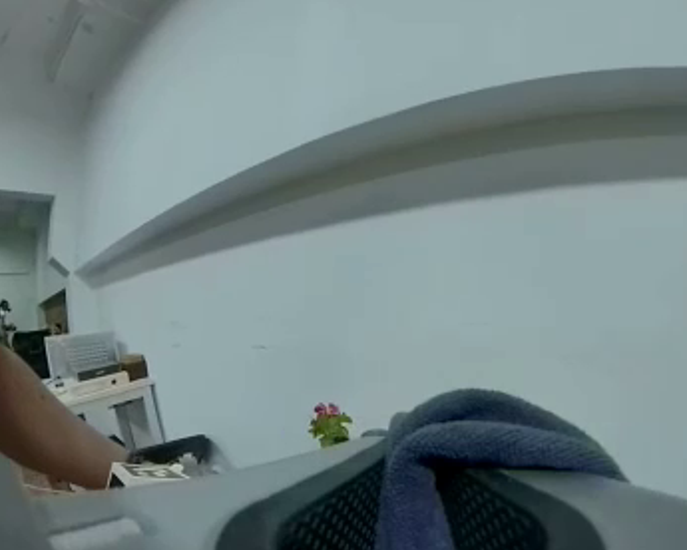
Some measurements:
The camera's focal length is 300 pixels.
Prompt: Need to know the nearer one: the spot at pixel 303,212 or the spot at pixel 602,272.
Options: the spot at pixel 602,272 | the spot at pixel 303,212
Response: the spot at pixel 602,272

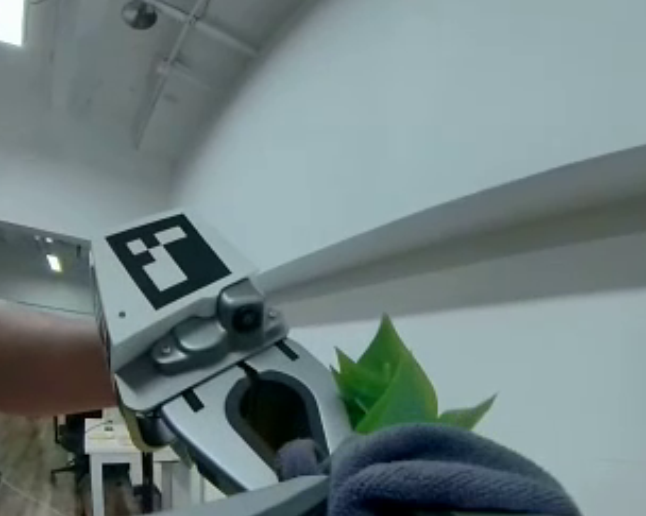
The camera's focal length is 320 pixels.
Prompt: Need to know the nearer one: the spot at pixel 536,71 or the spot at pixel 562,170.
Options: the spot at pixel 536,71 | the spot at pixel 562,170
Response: the spot at pixel 562,170

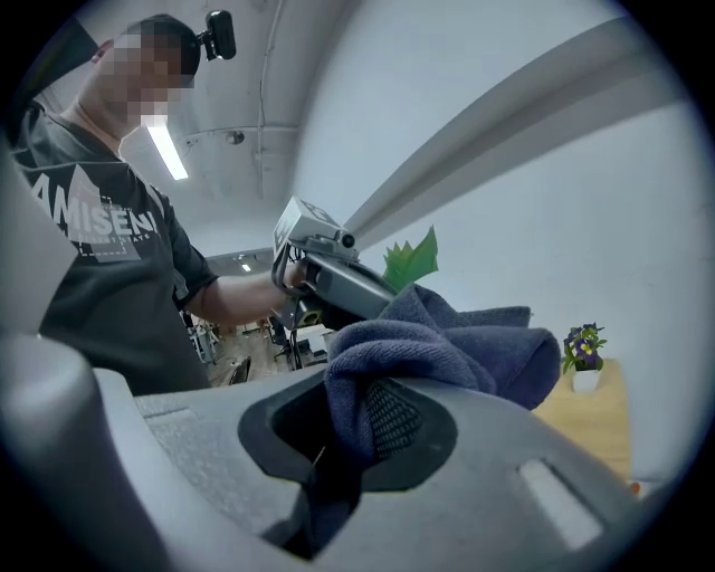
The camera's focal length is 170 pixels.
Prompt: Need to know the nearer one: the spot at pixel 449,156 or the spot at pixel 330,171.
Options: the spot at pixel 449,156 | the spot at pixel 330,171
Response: the spot at pixel 449,156

